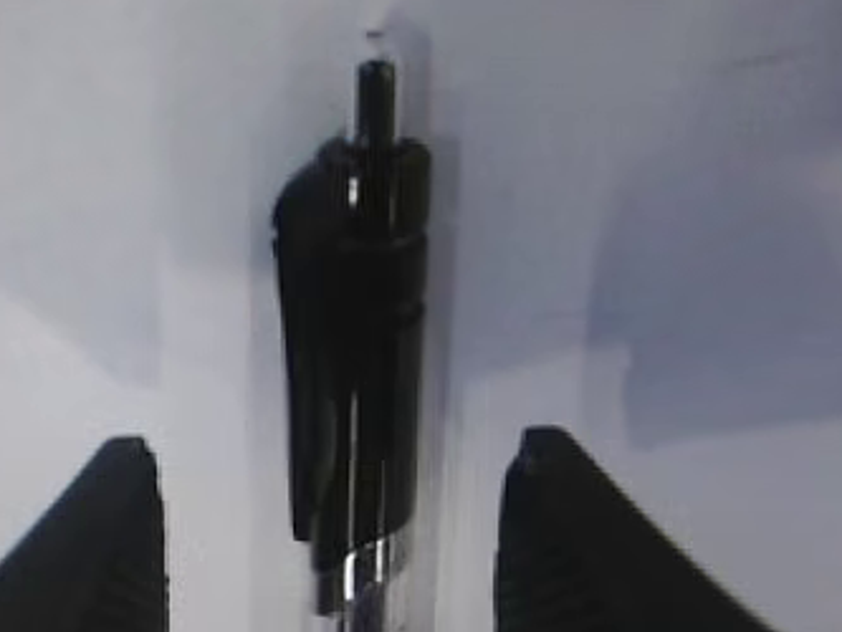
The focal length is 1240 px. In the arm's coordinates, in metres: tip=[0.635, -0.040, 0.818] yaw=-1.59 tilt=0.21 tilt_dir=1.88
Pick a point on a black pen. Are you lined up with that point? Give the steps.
Black pen: pixel (357, 486)
Spot straight below the gripper: (338, 412)
Error right in the picture ≈ 0.003 m
Error up in the picture ≈ -0.009 m
Picture right, in the arm's axes = (cos(yaw), sin(yaw)) = (cos(-1.59), sin(-1.59)) = (-0.019, -1.000)
Picture up, in the arm's axes = (-sin(yaw), cos(yaw)) = (1.000, -0.019)
Move = error right × picture right + error up × picture up = 0.003 × (-0.019, -1.000) + (-0.009) × (1.000, -0.019) = (-0.009, -0.003) m
New position = tip + move = (0.635, -0.040) + (-0.009, -0.003) = (0.626, -0.043) m
Distance to move = √((-0.009)² + (-0.003)²) = 0.009 m
Lined up (within 0.02 m)? 0.009 < 0.02, so yes
